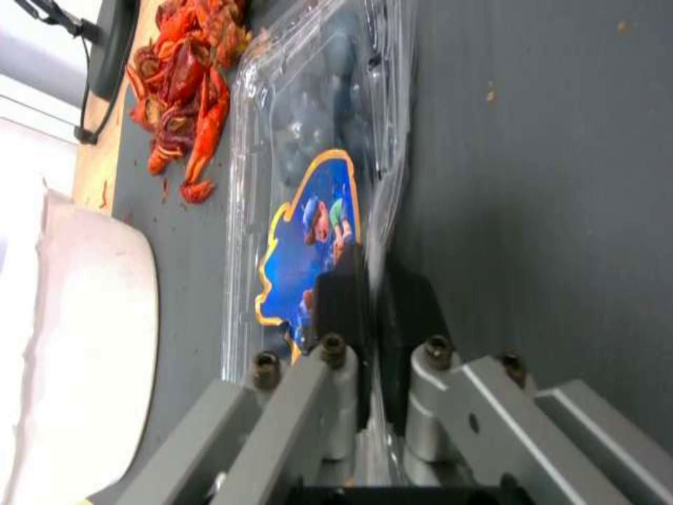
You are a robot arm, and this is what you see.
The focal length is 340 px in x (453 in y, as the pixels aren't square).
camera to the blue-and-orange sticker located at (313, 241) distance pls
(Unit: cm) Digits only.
15.4
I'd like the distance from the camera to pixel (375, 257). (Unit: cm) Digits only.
13.3
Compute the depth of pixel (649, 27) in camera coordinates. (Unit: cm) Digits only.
9.9
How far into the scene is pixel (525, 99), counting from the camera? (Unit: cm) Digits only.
11.9
